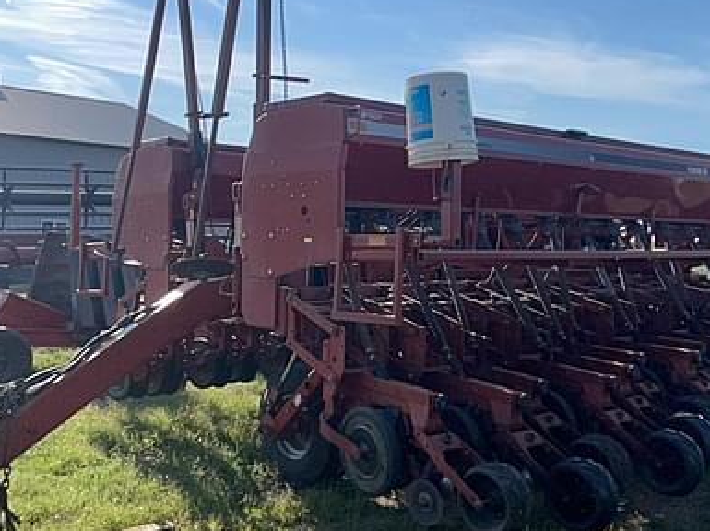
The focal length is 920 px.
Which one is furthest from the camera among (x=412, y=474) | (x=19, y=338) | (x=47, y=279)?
(x=47, y=279)

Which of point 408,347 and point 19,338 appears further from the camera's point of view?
point 19,338

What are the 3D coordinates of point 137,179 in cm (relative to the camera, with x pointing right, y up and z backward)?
(-185, 73, -775)

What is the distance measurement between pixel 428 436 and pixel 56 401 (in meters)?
1.95

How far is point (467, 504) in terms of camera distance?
4129 mm

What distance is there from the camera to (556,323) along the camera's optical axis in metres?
5.62

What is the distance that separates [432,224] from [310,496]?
2038 mm

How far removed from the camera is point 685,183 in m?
7.61

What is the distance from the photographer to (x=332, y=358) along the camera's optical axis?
4907 millimetres

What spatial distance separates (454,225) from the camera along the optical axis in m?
4.61

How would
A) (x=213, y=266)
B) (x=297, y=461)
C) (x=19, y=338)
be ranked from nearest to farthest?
(x=297, y=461)
(x=213, y=266)
(x=19, y=338)

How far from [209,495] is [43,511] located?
94cm

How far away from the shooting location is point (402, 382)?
4812mm

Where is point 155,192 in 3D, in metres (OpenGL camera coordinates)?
(-1.62, 0.60, -7.44)

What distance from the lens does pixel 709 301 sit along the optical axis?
281 inches

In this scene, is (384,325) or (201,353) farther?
(201,353)

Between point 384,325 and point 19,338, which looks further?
point 19,338

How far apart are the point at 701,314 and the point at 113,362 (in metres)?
4.45

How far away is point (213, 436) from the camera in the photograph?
680 cm

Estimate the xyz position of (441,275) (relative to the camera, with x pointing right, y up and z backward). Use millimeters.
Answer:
(553, -62, -5884)

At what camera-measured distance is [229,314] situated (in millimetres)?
5852

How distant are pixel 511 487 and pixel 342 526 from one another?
1371mm

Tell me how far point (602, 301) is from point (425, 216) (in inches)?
53.0
